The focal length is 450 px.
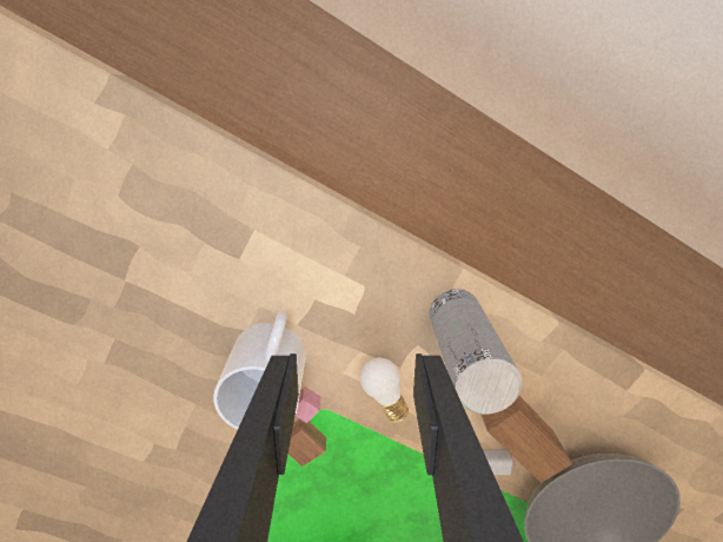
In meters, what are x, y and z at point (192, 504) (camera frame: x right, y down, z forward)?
(-0.218, 0.302, 0.576)

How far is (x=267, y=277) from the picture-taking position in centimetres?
45.4

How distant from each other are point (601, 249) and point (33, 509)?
138.0cm

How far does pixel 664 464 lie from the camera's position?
56.9 centimetres

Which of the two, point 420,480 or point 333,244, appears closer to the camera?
point 333,244

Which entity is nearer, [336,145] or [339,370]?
[339,370]

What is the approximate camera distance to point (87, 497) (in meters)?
0.57

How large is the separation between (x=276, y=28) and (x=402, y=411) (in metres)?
0.95

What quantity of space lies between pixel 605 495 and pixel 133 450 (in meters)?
0.60

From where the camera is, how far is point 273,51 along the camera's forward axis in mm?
1074

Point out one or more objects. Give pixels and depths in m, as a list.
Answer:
- plug (499, 461): 0.533 m
- bulb (384, 387): 0.459 m
- can (473, 354): 0.355 m
- bowl (602, 507): 0.590 m
- block (307, 404): 0.489 m
- mug (256, 358): 0.414 m

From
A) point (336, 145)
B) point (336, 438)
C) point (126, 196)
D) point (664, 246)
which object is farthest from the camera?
point (664, 246)

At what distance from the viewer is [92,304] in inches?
18.13

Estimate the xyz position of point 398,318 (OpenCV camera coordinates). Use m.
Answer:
(0.039, 0.051, 0.476)

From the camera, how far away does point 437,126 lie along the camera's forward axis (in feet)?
3.78

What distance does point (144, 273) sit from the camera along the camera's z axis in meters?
0.45

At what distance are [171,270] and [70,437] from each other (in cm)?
26.4

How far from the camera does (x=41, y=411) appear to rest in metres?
0.51
